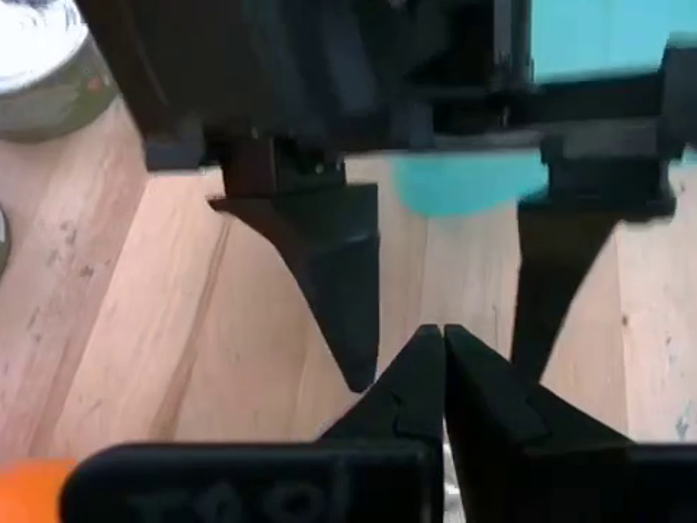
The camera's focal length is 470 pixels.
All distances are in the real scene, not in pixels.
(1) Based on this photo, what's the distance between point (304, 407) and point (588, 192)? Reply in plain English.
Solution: The distance separating point (304, 407) and point (588, 192) is roughly 14.2 cm.
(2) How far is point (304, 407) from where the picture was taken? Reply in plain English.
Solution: The distance from the camera to point (304, 407) is 19.6 cm.
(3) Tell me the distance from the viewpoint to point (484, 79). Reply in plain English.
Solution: Point (484, 79) lies at roughly 10.1 cm from the camera.
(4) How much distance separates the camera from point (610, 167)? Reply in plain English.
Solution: Point (610, 167) is at a depth of 9.3 cm.
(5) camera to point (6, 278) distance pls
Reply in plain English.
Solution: Point (6, 278) lies at roughly 22.5 cm from the camera.
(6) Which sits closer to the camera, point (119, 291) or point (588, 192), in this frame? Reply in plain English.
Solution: Between point (119, 291) and point (588, 192), the one that comes first in depth is point (588, 192).
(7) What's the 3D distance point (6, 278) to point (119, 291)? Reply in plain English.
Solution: Measured in 3D, the distance from point (6, 278) to point (119, 291) is 5.2 cm.
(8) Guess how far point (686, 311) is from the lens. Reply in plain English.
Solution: Relative to the camera, point (686, 311) sits at a depth of 20.2 cm.
